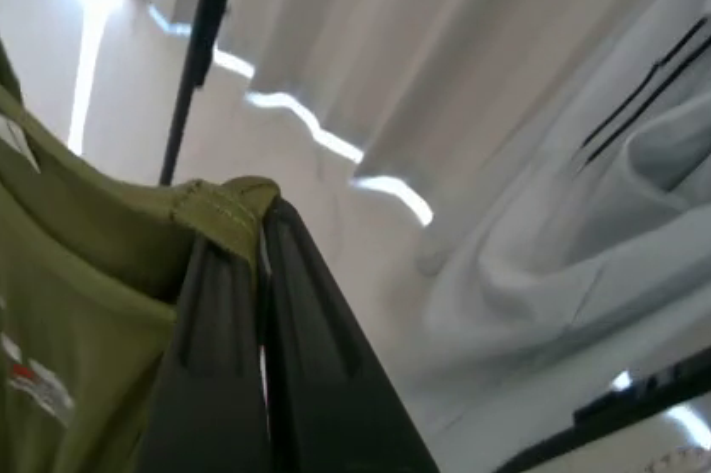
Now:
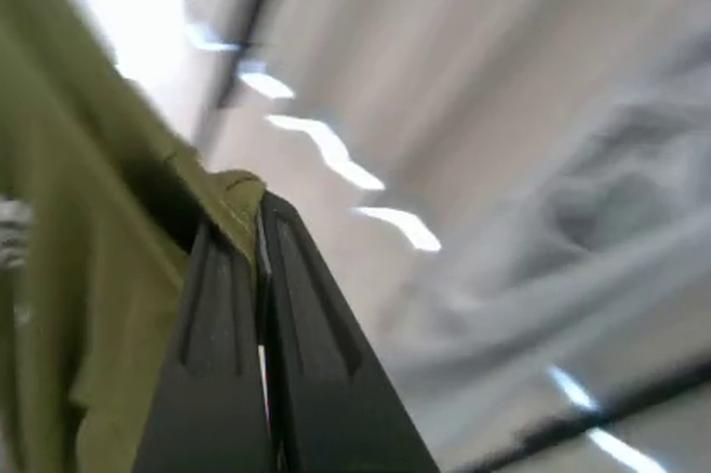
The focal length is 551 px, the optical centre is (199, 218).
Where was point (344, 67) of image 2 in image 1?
[311, 35]
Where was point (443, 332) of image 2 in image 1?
[491, 317]
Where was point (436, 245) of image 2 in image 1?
[429, 212]
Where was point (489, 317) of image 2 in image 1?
[553, 295]
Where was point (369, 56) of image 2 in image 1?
[337, 20]
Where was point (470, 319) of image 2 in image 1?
[527, 299]
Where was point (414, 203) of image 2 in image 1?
[407, 169]
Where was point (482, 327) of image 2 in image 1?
[546, 308]
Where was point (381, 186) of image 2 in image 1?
[365, 156]
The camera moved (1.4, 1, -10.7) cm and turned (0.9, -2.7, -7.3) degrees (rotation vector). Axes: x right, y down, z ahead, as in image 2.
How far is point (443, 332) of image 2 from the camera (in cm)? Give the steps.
In image 1: (491, 317)
Lens distortion: small
With the camera's turn undone = (491, 317) rotated by (-0.9, 2.7, 7.3) degrees = (510, 368)
Disparity in x = 510 - 443 = 67 px
Pixels from centre = 510 - 199 = 311 px
Depth = (focal length * move right - pixels from centre * move ahead) / disparity = (551 * 1.4 - 311 * (-10.7)) / 67 = (771.4 - (-3327.7)) / 67 = 4099.1 / 67 = 61.2 cm
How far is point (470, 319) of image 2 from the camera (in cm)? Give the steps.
In image 1: (527, 299)
Lens distortion: small
With the camera's turn undone = (527, 299) rotated by (-0.9, 2.7, 7.3) degrees = (550, 354)
Disparity in x = 550 - 470 = 80 px
Pixels from centre = 550 - 199 = 351 px
Depth = (focal length * move right - pixels from centre * move ahead) / disparity = (551 * 1.4 - 351 * (-10.7)) / 80 = (771.4 - (-3755.7)) / 80 = 4527.1 / 80 = 56.6 cm
